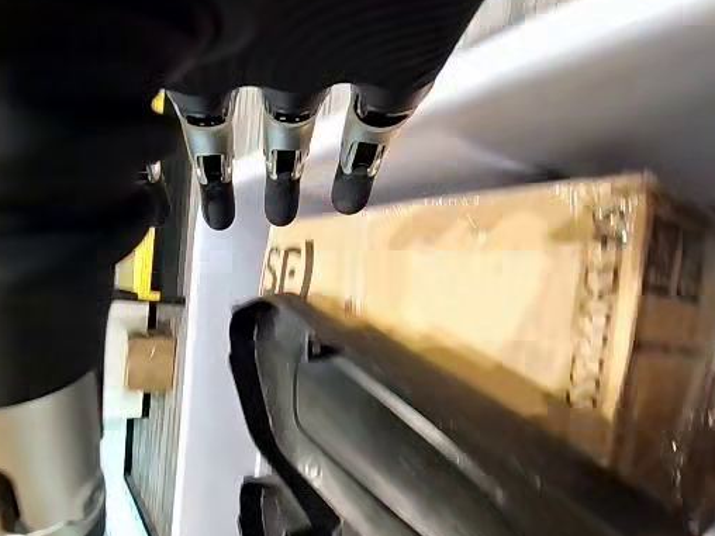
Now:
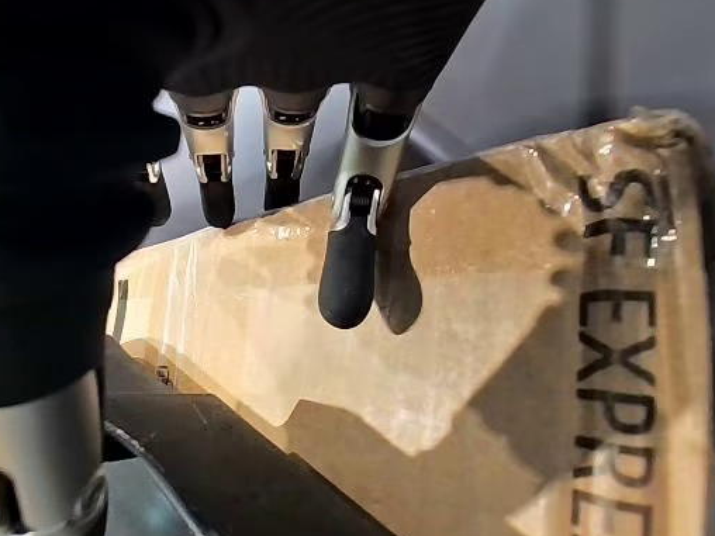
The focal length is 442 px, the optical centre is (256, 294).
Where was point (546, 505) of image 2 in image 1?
[541, 379]
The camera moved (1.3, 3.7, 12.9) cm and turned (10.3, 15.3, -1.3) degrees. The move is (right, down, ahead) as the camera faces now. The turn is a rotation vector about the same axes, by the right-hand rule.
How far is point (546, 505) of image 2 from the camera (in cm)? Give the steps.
Match in image 1: (541, 379)
Lens distortion: small
Corrected for the turn = (541, 379) rotated by (-10.3, -15.3, 1.3) degrees = (402, 454)
Shift in x = 402 - 546 = -144 px
Pixels from centre = 402 - 256 = 146 px
Depth = (focal length * move right - pixels from centre * move ahead) / shift = (442 * 1.3 - 146 * 12.9) / (-144) = (574.6 - 1883.4) / (-144) = -1308.8 / (-144) = 9.1 cm
